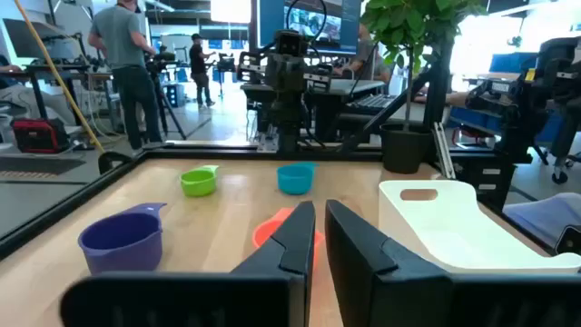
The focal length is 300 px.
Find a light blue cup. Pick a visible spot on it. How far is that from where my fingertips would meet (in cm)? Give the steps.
Where the fingertips would meet: at (320, 217), depth: about 11.0 cm
Light blue cup: at (295, 173), depth: about 59.7 cm
Ahead = object depth - fingertip depth = 59.7 - 11.0 = 48.7 cm
Right of the fingertips: about -0.5 cm
Down from the fingertips: about -0.4 cm
Distance = sqrt(ahead^2 + right^2 + down^2) = sqrt(48.7^2 + (-0.5)^2 + (-0.4)^2) = 48.7 cm
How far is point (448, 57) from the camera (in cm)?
64.7
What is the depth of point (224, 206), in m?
0.514
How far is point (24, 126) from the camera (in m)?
3.248
